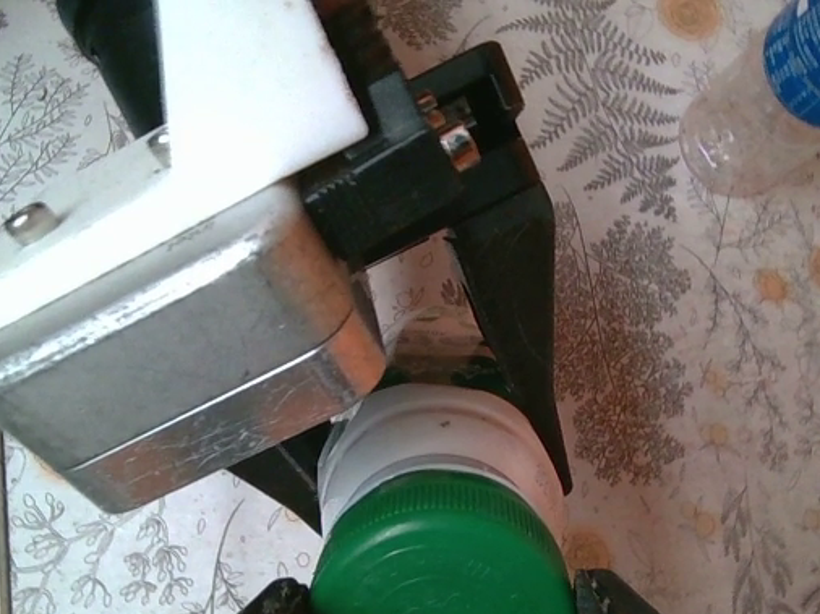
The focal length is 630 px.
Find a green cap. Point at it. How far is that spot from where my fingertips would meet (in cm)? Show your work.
Where the fingertips would meet: pixel (440, 606), depth ~ 9.6 cm
Green cap: pixel (444, 611), depth ~ 8.6 cm
Ahead = object depth - fingertip depth = 8.6 - 9.6 = -1.0 cm
Right of the fingertips ~ 0.0 cm
Down from the fingertips ~ -0.2 cm
Straight-line distance = sqrt(ahead**2 + right**2 + down**2) = sqrt((-1.0)**2 + 0.0**2 + (-0.2)**2) = 1.0 cm
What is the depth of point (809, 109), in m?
0.274
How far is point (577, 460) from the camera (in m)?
0.314
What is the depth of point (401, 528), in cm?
8.5
